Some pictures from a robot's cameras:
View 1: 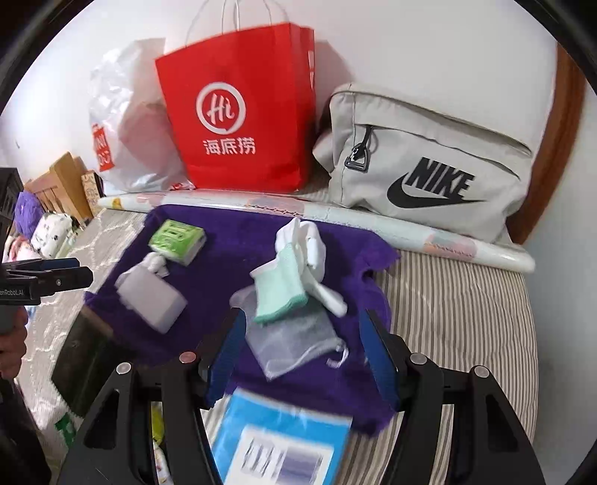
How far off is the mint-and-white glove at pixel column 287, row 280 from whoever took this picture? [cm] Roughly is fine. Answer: 21 centimetres.
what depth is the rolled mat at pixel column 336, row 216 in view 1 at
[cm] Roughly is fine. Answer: 28 centimetres.
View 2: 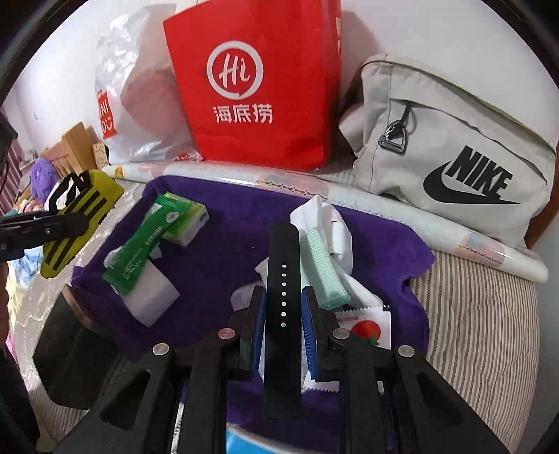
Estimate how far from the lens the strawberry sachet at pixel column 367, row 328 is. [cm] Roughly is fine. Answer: 13 centimetres.
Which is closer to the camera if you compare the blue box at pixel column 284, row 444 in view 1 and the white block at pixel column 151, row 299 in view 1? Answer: The blue box.
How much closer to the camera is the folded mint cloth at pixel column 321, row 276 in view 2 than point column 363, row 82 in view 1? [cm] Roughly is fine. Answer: 15 centimetres.
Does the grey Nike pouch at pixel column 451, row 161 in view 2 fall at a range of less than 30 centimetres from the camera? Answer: Yep.
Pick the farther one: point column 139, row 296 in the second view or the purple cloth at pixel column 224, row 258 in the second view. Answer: The purple cloth at pixel column 224, row 258 in the second view.
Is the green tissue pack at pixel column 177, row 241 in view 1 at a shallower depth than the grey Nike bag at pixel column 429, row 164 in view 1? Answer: Nope.
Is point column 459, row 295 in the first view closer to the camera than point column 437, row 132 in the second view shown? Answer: Nope.
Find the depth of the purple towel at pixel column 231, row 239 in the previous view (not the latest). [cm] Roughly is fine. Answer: 30 centimetres.
